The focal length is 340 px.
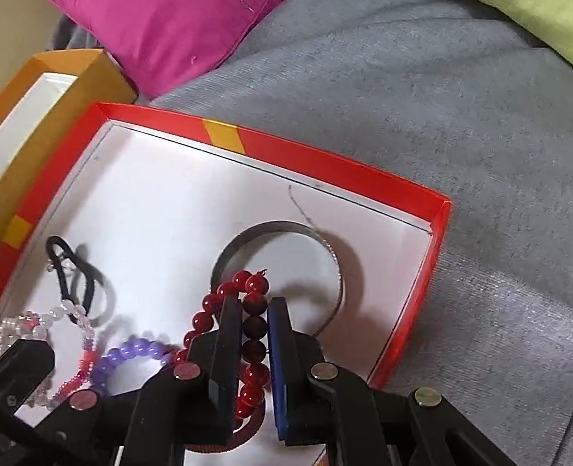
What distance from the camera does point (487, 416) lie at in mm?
115

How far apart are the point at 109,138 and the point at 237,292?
195 mm

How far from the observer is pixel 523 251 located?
0.143 m

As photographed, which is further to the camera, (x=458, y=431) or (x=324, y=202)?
(x=324, y=202)

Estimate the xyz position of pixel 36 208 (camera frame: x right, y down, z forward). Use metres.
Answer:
(-0.199, -0.018, 0.214)

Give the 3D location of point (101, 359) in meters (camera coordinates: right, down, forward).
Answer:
(-0.100, 0.072, 0.157)

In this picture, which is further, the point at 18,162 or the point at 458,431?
the point at 18,162

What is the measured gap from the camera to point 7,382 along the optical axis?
3.94 inches

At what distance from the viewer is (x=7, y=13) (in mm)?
270

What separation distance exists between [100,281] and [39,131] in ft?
0.437

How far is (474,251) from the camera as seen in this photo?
149 millimetres

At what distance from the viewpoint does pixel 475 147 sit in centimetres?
17.3

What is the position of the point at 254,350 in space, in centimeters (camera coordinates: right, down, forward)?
(-1.1, 4.4, 11.9)

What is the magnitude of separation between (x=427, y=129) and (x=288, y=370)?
0.165 metres

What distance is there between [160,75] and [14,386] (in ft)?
0.826

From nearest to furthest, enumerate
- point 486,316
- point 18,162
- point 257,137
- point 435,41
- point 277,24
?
1. point 486,316
2. point 257,137
3. point 18,162
4. point 435,41
5. point 277,24

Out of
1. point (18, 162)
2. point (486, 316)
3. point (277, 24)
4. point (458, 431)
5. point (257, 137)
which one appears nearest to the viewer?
point (458, 431)

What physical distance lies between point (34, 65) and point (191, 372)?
43.7 centimetres

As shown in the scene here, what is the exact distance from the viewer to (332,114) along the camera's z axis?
20.3 centimetres

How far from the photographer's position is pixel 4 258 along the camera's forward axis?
199 millimetres

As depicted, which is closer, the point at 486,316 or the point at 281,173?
the point at 486,316

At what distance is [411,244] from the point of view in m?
0.151

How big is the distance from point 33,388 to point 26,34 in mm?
461
